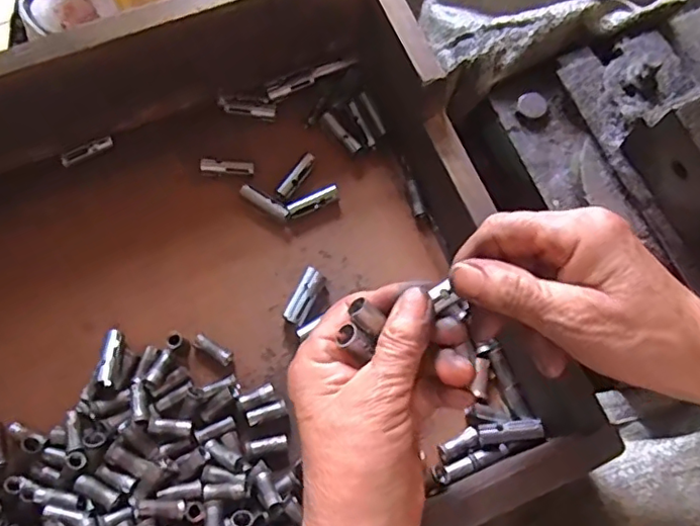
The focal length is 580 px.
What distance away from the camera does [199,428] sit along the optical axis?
34.0cm

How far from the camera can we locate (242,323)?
0.375 metres

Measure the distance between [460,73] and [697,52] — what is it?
16.1cm

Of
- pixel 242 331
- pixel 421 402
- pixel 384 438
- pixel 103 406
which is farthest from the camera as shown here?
pixel 242 331

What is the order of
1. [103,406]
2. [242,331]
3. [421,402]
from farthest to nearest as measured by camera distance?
[242,331]
[103,406]
[421,402]

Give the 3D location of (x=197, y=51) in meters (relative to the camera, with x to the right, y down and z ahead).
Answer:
(-0.107, -0.149, 0.403)

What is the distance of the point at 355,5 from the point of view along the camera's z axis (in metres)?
0.377

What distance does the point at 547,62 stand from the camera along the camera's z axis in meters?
0.393

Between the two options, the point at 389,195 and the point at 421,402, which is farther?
the point at 389,195

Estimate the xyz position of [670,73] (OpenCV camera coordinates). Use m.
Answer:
(0.204, -0.121, 0.384)

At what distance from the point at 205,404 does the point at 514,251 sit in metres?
0.200

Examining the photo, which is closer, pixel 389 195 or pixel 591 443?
pixel 591 443

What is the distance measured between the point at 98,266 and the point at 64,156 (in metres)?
0.081

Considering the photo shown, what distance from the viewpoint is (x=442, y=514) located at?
0.982 ft

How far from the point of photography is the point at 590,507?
355 millimetres

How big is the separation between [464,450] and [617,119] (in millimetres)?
224

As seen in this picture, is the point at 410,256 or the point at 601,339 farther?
the point at 410,256

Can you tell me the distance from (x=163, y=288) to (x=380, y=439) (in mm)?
199

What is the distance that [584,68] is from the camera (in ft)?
1.263

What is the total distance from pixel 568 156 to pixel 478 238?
0.466 ft

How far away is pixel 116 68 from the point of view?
38.8cm

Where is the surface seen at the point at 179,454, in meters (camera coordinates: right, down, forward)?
(-0.100, 0.112, 0.335)

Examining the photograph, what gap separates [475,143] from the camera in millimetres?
443
